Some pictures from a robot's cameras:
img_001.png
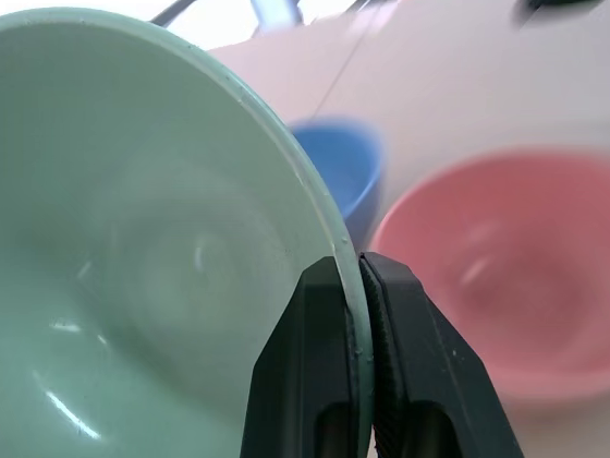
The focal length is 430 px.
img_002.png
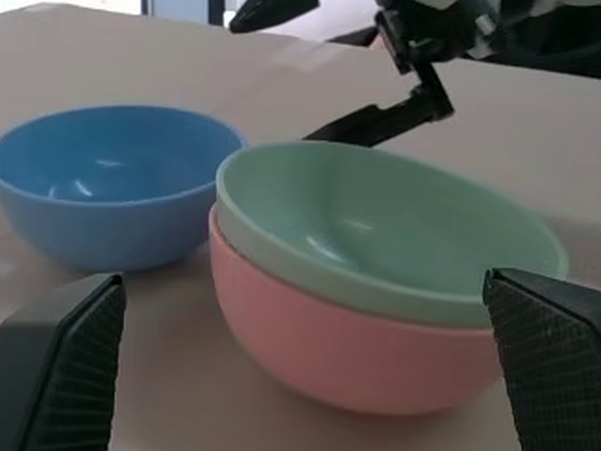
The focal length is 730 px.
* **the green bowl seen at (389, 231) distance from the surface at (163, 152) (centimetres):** 15.5
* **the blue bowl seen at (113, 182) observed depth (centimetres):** 43.9
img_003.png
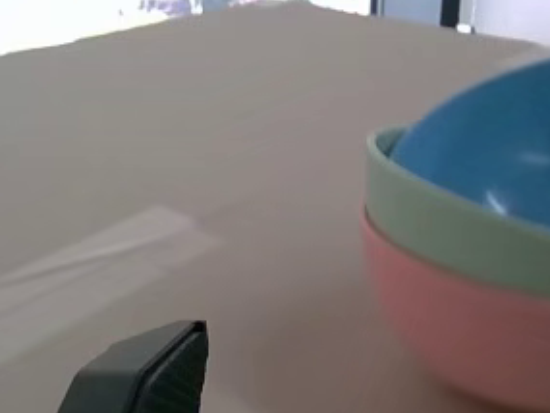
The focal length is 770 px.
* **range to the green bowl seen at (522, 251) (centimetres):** 21.6
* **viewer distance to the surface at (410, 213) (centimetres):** 24.4
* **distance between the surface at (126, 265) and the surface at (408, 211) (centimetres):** 18.3
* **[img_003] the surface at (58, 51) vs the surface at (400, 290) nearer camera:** surface at (400, 290)
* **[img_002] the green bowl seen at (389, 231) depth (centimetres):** 35.5
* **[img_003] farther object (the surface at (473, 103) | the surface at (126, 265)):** surface at (126, 265)
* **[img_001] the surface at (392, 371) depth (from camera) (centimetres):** 6.0
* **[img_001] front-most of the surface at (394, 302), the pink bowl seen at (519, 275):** surface at (394, 302)
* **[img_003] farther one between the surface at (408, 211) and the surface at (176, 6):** surface at (176, 6)
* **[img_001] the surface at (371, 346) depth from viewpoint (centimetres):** 6.9
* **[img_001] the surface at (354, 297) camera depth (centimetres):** 7.1
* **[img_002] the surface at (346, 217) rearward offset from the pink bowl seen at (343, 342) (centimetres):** 10.9
